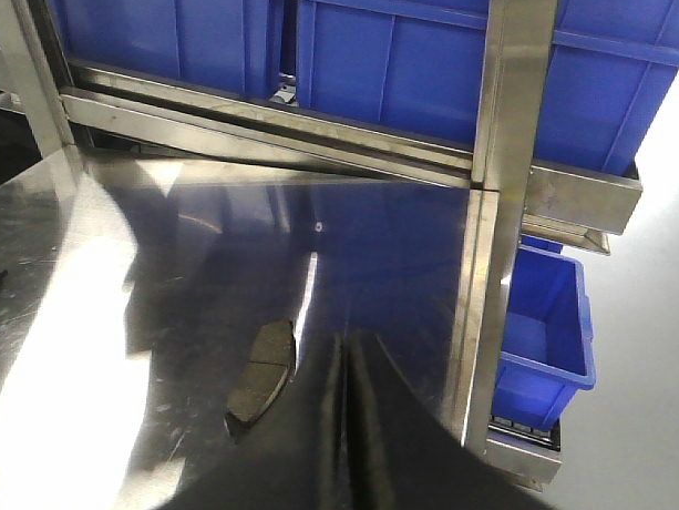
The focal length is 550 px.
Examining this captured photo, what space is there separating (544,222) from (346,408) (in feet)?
2.248

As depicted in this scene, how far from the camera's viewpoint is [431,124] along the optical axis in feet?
2.366

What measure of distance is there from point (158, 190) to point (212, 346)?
0.294 m

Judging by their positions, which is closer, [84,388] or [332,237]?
[84,388]

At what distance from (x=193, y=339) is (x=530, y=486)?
870 mm

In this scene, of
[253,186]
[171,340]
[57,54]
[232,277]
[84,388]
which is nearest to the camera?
[84,388]

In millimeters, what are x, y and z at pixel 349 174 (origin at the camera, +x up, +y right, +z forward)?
(105, 13, 712)

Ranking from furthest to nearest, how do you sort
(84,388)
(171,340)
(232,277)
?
(232,277) → (171,340) → (84,388)

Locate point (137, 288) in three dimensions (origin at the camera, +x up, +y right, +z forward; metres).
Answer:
(-0.032, -0.190, 0.522)

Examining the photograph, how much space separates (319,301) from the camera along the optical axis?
0.502 meters

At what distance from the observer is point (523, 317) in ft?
4.318

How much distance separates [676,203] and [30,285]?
88.38 inches

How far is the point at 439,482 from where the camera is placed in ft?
0.215

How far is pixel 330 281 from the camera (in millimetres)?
525

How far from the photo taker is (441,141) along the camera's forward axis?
703mm

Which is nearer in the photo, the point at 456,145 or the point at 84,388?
the point at 84,388

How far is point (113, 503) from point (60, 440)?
6.9 centimetres

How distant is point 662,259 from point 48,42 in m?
1.847

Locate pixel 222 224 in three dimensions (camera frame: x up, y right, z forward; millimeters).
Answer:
(34, -132, 614)

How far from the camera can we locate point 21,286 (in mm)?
529

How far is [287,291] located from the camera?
51.5cm

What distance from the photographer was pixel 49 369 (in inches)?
17.36

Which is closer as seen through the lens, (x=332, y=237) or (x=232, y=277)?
(x=232, y=277)
